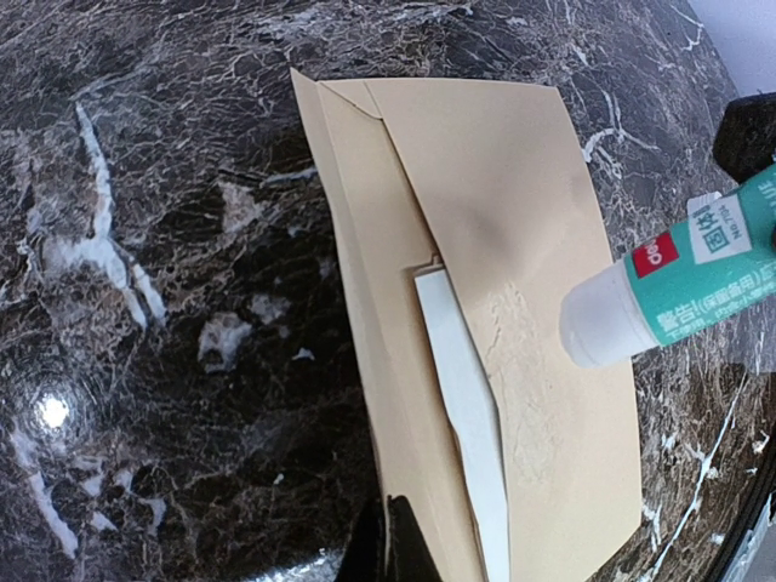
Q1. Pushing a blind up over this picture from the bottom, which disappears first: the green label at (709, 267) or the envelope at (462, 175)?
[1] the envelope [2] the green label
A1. 2

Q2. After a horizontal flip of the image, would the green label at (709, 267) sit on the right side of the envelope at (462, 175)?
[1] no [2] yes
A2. 1

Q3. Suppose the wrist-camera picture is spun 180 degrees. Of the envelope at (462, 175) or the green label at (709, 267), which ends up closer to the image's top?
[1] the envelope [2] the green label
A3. 2

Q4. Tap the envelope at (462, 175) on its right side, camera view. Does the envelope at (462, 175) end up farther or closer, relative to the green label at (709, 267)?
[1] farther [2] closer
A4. 1

